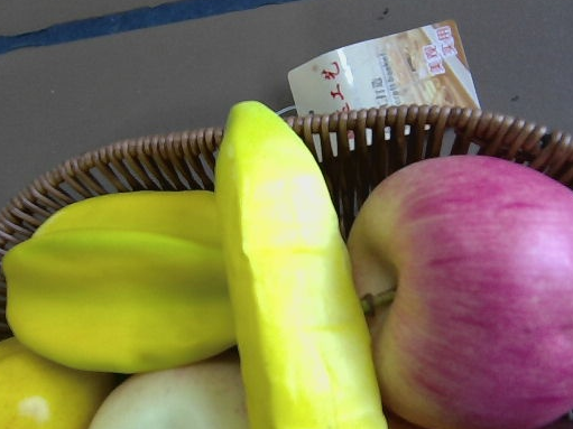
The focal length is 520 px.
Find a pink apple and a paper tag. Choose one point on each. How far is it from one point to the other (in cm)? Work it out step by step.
Pink apple: pixel (502, 329), depth: about 12.3 cm
Paper tag: pixel (416, 66), depth: about 21.3 cm
Difference in the image plane: about 9.3 cm
Depth difference = 21.3 - 12.3 = 9.0 cm
Total distance = sqrt(difference in the image plane^2 + depth difference^2) = sqrt(9.3^2 + 9.0^2) = 12.9 cm
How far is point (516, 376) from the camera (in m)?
0.125
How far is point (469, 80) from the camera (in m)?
0.211
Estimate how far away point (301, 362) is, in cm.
13.6
